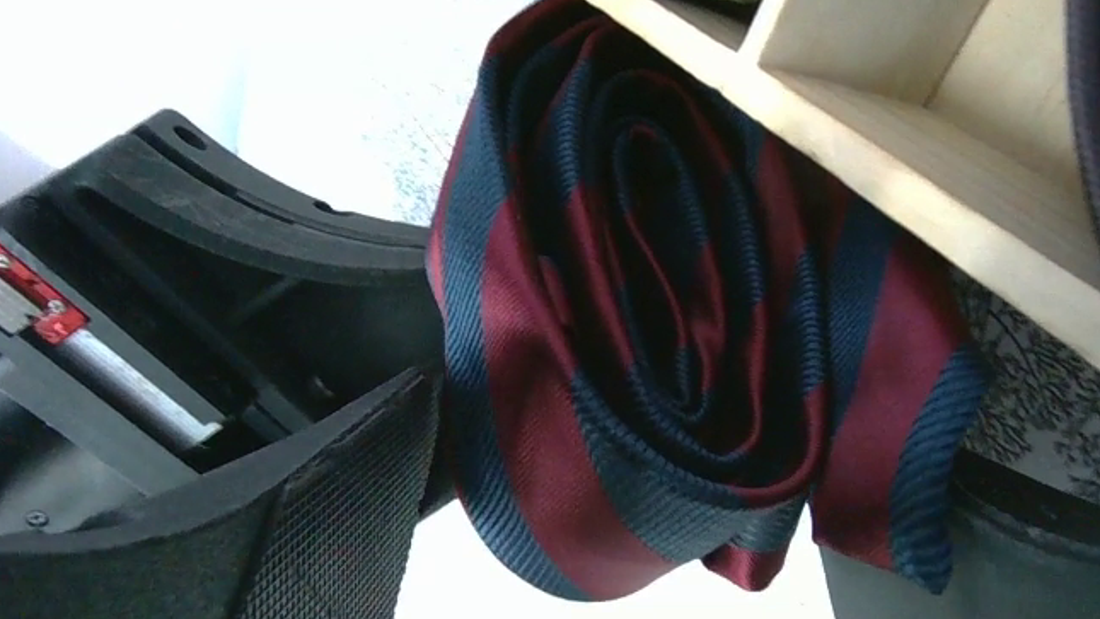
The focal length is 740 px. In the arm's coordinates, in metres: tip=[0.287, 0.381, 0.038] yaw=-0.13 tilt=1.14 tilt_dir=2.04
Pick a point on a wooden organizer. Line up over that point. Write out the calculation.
Wooden organizer: pixel (896, 58)
Going straight down, the gripper lands at: (735, 368)
Offset right in the picture: about 0.053 m
Offset up in the picture: about 0.055 m
Picture right, in the arm's axes = (cos(yaw), sin(yaw)) = (cos(-0.13), sin(-0.13)) = (0.992, -0.130)
Picture up, in the arm's axes = (-sin(yaw), cos(yaw)) = (0.130, 0.992)
Move = offset right * picture right + offset up * picture up = 0.053 * (0.992, -0.130) + 0.055 * (0.130, 0.992) = (0.060, 0.048) m
Target = tip + move = (0.287, 0.381) + (0.060, 0.048) = (0.347, 0.429) m
Distance to move = sqrt(0.060^2 + 0.048^2) = 0.077 m
Lined up before moving (within 0.02 m)? 0.077 >= 0.02, so no
